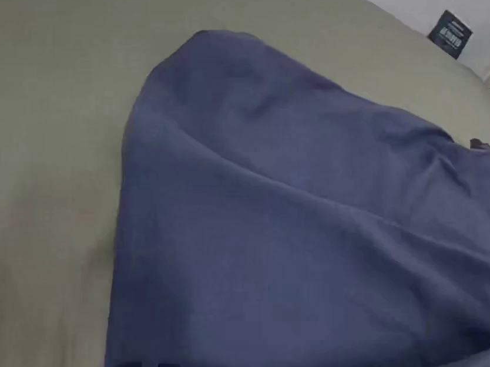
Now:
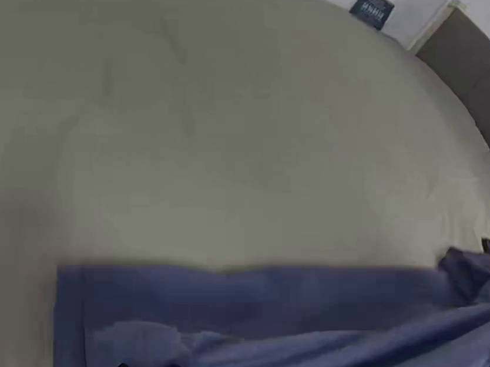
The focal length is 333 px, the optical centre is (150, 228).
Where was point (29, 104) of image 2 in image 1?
[33, 318]
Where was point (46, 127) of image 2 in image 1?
out of view
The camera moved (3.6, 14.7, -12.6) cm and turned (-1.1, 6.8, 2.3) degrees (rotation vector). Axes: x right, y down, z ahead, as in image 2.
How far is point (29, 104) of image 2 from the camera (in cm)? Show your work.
Same point in image 1: (33, 318)
Lens distortion: too large to triangulate
Depth by eye ~ 26.2 cm
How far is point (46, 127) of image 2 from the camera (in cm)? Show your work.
Same point in image 1: out of view, so can't triangulate
Depth by eye ~ 25.6 cm
